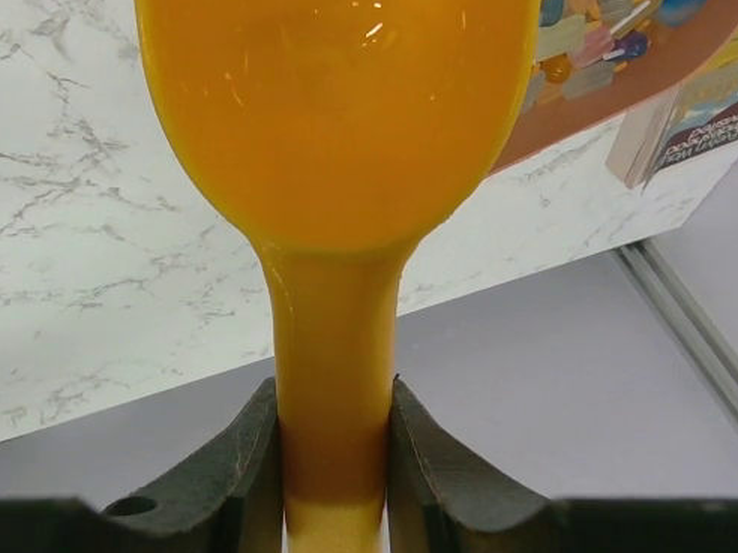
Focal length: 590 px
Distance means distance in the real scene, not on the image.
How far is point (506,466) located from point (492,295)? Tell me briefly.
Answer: Roughly 17.9cm in a straight line.
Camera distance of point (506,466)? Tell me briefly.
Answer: Approximately 52.8cm.
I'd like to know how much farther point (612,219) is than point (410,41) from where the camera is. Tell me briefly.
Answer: 44.4cm, approximately.
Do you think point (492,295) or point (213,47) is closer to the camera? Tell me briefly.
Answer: Point (213,47), I think.
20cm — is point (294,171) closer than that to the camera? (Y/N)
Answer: Y
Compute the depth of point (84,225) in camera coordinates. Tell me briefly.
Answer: 29.7cm.
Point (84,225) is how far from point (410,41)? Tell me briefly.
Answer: Straight line: 25.9cm.
